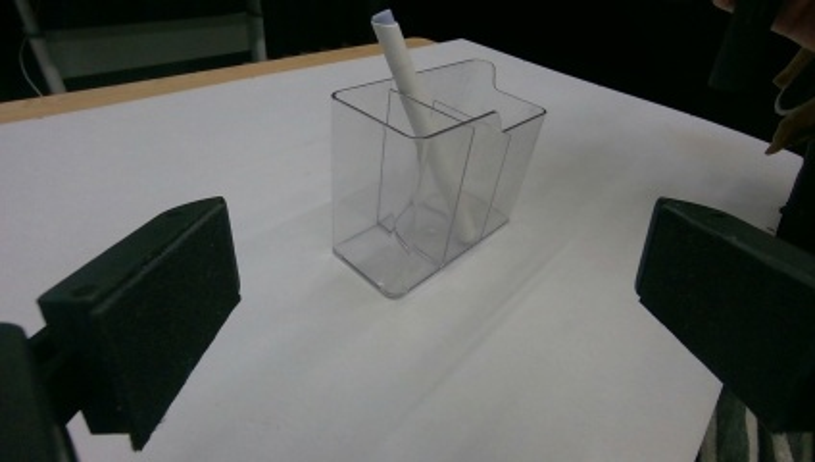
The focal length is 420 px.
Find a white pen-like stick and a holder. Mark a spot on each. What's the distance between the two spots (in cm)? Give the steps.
White pen-like stick: at (383, 24), depth ≈ 21.6 cm
Holder: at (429, 176), depth ≈ 19.9 cm
Difference across the image ≈ 8.5 cm
Depth difference = 21.6 - 19.9 = 1.7 cm
Total distance = √(difference across the image² + depth difference²) = √(8.5² + 1.7²) = 8.7 cm
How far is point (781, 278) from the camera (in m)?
0.062
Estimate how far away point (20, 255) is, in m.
0.240
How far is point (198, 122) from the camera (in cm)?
38.7
